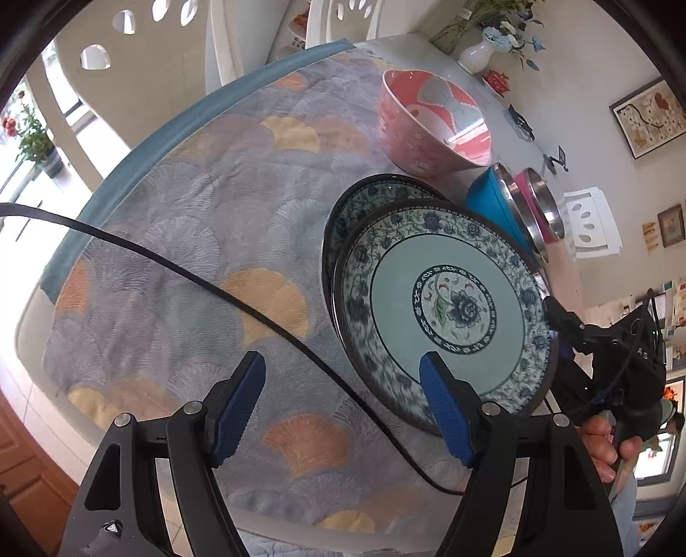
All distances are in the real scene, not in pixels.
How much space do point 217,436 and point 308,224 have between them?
14.6cm

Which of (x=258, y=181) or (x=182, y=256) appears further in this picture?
(x=258, y=181)

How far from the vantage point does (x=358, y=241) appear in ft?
0.517

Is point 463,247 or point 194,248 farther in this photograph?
point 463,247

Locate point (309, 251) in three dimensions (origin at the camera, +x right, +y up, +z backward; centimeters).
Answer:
(-2.1, 2.3, -17.3)

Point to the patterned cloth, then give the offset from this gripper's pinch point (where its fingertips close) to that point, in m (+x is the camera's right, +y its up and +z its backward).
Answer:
[193, 265], offset (-0.087, 0.047, -0.009)

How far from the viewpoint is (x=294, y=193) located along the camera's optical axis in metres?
0.180

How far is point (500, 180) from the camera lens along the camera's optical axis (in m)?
0.191

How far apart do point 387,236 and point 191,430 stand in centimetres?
14.8

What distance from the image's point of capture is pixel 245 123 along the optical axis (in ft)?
0.582

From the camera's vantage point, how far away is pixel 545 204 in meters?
0.317

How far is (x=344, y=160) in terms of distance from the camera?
20.8cm

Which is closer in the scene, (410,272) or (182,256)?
(182,256)

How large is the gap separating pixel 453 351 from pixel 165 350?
174 millimetres

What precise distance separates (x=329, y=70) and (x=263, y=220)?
23.6 centimetres

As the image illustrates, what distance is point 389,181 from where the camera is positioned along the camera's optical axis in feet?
0.613

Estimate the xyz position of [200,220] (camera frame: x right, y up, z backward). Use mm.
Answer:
(-88, 41, -147)

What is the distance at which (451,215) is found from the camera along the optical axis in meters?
0.183
